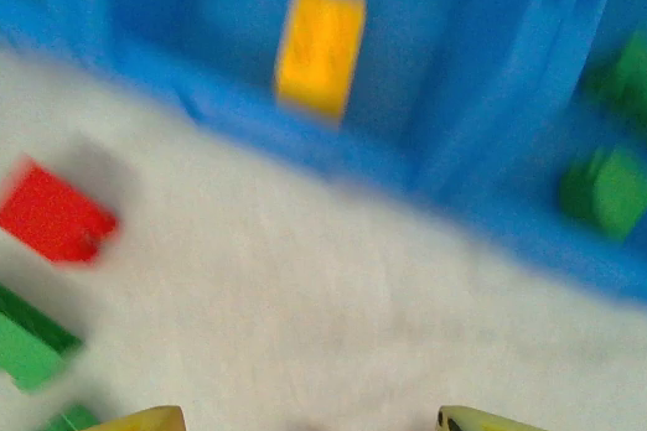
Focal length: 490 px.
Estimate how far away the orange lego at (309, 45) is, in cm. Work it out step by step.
Physical size ~ 3.4 cm
Endpoints: (281, 39), (358, 56)
Size in pixels = sqrt((358 - 281)**2 + (56 - 39)**2) = 79 px
Distance from the camera = focal length * physical size / size in pixels = 490 * 3.4 / 79 = 21.1 cm
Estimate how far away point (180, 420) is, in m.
0.089
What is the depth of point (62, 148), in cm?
24.2
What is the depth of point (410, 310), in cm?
25.3
